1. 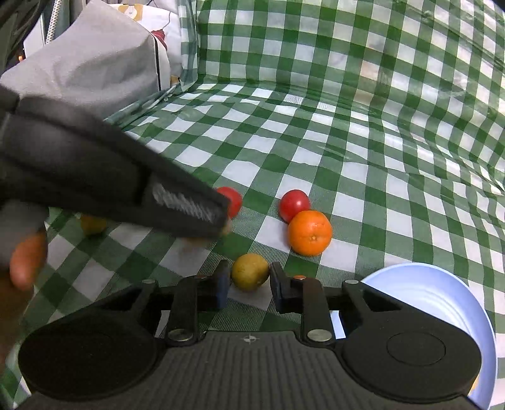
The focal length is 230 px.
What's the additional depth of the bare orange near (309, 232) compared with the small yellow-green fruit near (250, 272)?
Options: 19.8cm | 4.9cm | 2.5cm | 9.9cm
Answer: 4.9cm
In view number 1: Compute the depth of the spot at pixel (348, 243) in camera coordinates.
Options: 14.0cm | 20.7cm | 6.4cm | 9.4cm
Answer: 20.7cm
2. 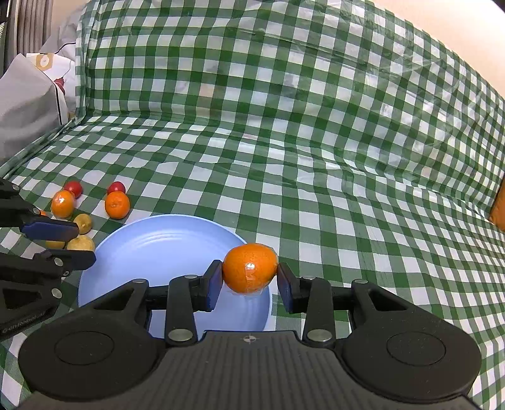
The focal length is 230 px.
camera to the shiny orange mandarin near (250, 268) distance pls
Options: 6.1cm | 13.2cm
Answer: 13.2cm
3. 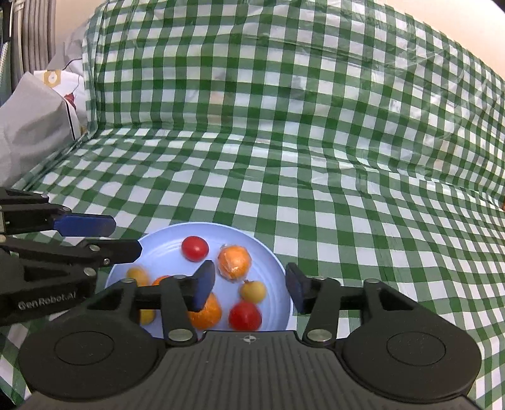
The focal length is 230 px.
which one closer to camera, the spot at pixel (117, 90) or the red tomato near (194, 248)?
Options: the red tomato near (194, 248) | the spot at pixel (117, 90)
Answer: the red tomato near (194, 248)
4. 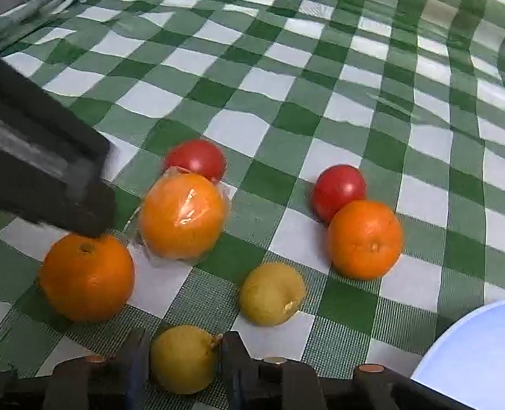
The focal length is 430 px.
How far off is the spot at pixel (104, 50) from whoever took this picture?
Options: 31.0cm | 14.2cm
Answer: 31.0cm
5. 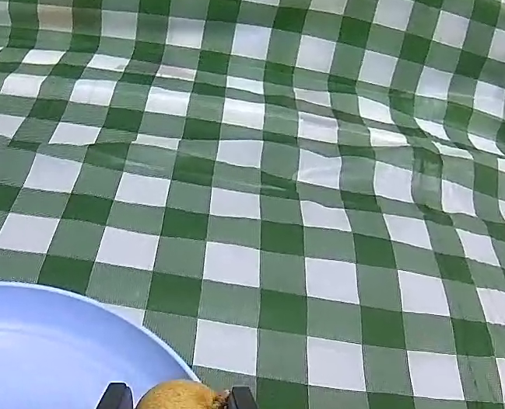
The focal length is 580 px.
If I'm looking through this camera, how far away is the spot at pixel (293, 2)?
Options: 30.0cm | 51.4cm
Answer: 51.4cm
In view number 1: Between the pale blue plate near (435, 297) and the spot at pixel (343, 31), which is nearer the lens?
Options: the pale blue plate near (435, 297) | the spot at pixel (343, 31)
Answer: the pale blue plate near (435, 297)
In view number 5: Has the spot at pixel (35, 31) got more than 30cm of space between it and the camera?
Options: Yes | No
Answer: Yes
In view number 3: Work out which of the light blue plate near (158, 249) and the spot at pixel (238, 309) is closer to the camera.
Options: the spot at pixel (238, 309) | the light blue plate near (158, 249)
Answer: the spot at pixel (238, 309)
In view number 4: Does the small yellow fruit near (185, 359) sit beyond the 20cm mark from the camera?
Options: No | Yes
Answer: No
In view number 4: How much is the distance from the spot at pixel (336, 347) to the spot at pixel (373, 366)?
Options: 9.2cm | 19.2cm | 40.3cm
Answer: 9.2cm
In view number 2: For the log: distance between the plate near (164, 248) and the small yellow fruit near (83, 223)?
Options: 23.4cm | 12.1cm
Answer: 12.1cm
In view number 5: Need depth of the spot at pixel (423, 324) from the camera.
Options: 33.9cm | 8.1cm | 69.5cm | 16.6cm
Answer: 33.9cm
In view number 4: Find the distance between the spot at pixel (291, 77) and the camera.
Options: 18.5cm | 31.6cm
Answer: 31.6cm
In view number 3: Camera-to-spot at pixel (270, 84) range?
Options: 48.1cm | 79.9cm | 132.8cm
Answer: 48.1cm
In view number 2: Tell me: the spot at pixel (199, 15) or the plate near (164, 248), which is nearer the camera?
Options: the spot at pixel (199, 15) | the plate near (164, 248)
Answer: the plate near (164, 248)
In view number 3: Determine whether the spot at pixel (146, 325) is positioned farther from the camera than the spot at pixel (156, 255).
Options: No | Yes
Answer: No
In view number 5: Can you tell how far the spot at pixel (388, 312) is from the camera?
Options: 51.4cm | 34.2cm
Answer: 34.2cm
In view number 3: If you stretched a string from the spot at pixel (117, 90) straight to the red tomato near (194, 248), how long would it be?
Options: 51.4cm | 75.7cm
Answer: 51.4cm
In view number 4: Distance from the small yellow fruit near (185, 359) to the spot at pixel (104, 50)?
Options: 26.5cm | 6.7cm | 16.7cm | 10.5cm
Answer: 26.5cm
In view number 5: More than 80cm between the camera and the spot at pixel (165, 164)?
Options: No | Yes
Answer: No
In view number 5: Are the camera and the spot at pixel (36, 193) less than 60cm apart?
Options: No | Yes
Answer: Yes
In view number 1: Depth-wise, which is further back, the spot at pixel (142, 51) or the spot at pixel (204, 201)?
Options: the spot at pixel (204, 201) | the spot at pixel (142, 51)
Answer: the spot at pixel (142, 51)
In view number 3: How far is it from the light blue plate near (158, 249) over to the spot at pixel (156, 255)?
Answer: 0.8cm.
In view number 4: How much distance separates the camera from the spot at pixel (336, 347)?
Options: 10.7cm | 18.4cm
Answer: 18.4cm
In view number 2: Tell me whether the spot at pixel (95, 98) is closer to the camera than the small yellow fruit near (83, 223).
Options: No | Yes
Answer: No
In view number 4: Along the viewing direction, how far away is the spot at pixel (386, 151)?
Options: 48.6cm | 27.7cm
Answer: 27.7cm
